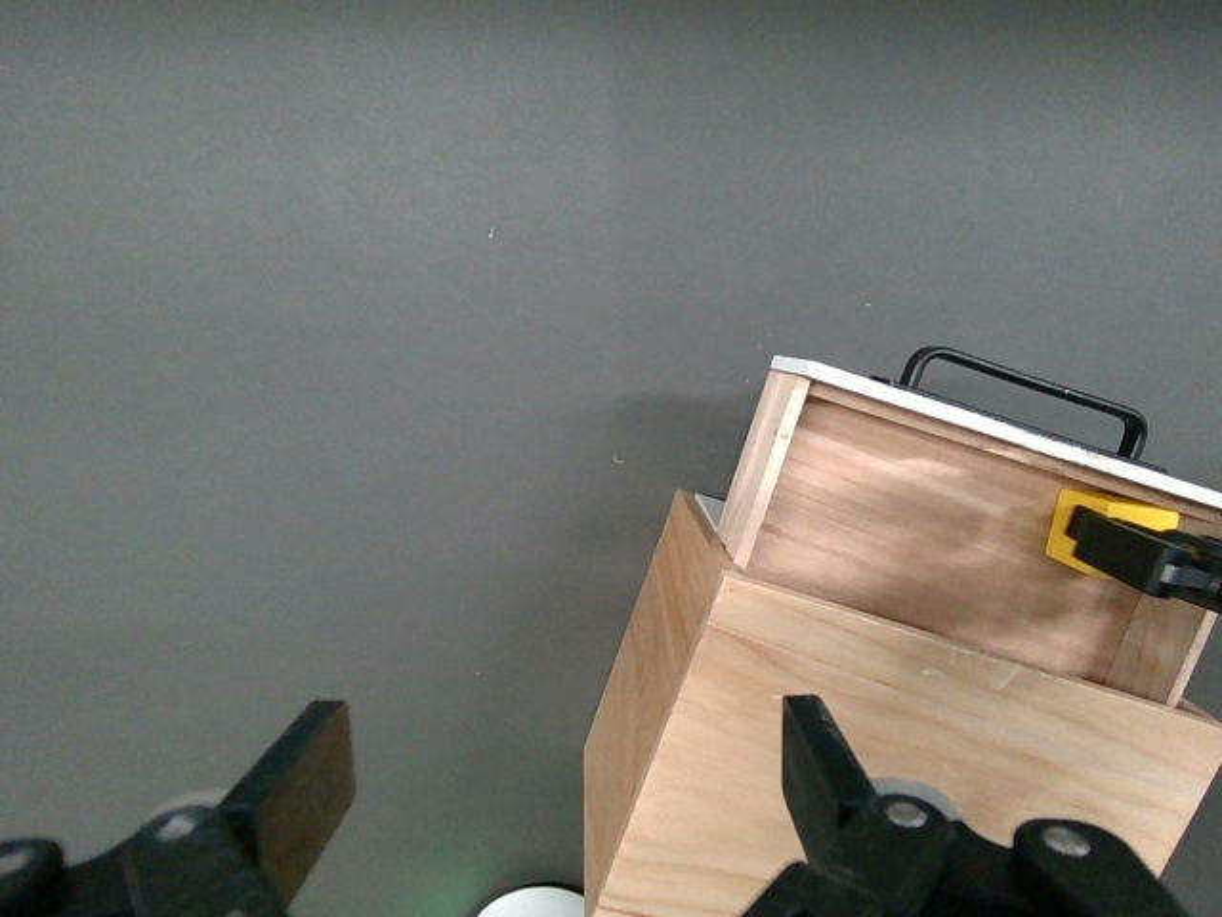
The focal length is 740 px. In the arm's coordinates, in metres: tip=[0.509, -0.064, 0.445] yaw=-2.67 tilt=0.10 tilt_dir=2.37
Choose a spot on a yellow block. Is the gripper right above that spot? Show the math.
Yellow block: pixel (1114, 507)
Going straight down, the gripper lands at: (586, 442)
Offset right in the picture: about 0.330 m
Offset up in the picture: about -0.022 m
Picture right, in the arm's axes = (cos(yaw), sin(yaw)) = (cos(-2.67), sin(-2.67)) = (-0.891, -0.454)
Picture up, in the arm's axes = (-sin(yaw), cos(yaw)) = (0.454, -0.891)
Move = offset right * picture right + offset up * picture up = 0.330 * (-0.891, -0.454) + (-0.022) * (0.454, -0.891) = (-0.304, -0.130) m
New position = tip + move = (0.509, -0.064) + (-0.304, -0.130) = (0.205, -0.194) m
Distance to move = sqrt((-0.304)^2 + (-0.130)^2) = 0.331 m
Lined up (within 0.02 m)? 0.331 >= 0.02, so no
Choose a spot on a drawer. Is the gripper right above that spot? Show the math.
Drawer: pixel (690, 830)
Going straight down, the gripper lands at: (586, 442)
Offset right in the picture: about 0.059 m
Offset up in the picture: about -0.208 m
Picture right, in the arm's axes = (cos(yaw), sin(yaw)) = (cos(-2.67), sin(-2.67)) = (-0.891, -0.454)
Picture up, in the arm's axes = (-sin(yaw), cos(yaw)) = (0.454, -0.891)
Move = offset right * picture right + offset up * picture up = 0.059 * (-0.891, -0.454) + (-0.208) * (0.454, -0.891) = (-0.147, 0.159) m
New position = tip + move = (0.509, -0.064) + (-0.147, 0.159) = (0.362, 0.095) m
Distance to move = sqrt((-0.147)^2 + 0.159^2) = 0.217 m
Lined up (within 0.02 m)? 0.217 >= 0.02, so no
